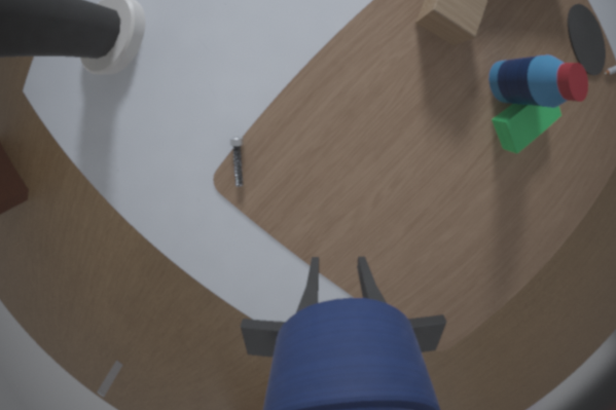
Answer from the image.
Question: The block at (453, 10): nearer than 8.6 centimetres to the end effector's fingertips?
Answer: no

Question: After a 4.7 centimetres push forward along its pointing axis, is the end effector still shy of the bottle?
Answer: no

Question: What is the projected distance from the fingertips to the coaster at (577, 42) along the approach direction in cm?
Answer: about 8.7 centimetres

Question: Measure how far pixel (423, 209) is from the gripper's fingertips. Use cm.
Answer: about 13.2 centimetres

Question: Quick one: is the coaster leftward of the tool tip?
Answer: no

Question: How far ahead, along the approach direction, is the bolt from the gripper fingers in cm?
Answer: about 8.0 centimetres

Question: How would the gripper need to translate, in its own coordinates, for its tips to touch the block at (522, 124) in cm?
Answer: right 18.7 centimetres, up 9.7 centimetres, forward 6.7 centimetres

